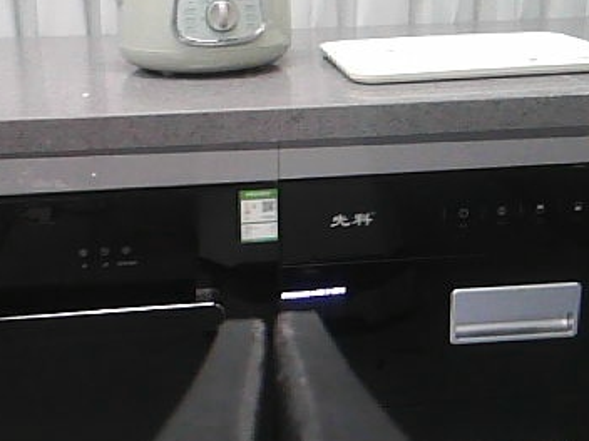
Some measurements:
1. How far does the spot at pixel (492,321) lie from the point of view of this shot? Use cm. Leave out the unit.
105.7
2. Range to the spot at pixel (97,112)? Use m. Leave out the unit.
0.909
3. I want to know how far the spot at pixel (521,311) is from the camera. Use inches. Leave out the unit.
41.6
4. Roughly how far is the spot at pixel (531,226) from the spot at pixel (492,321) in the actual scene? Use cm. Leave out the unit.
13.1
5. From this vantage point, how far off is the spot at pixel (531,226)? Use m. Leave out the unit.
1.017
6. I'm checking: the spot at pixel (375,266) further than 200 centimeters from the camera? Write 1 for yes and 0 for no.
0
